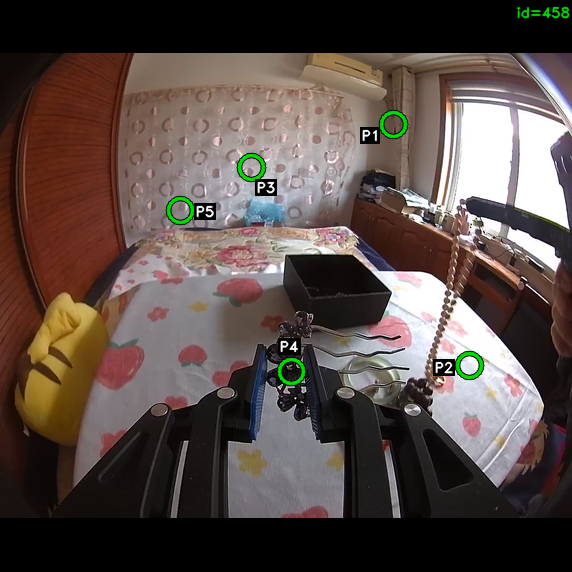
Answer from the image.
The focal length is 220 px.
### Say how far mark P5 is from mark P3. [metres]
0.79 m

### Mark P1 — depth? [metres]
1.69 m

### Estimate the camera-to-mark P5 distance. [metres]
1.82 m

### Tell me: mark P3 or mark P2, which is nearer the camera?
mark P2

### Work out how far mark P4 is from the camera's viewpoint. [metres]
0.11 m

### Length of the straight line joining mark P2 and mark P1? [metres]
2.69 m

